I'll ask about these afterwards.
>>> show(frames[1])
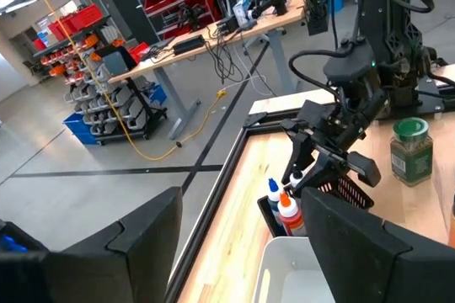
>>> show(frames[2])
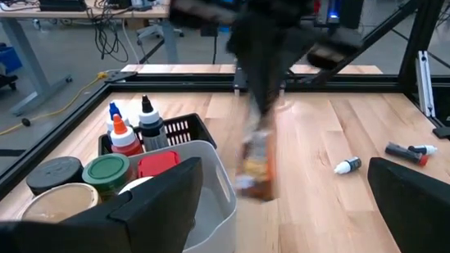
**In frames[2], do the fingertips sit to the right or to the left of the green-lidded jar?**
right

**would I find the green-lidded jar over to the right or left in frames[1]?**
right

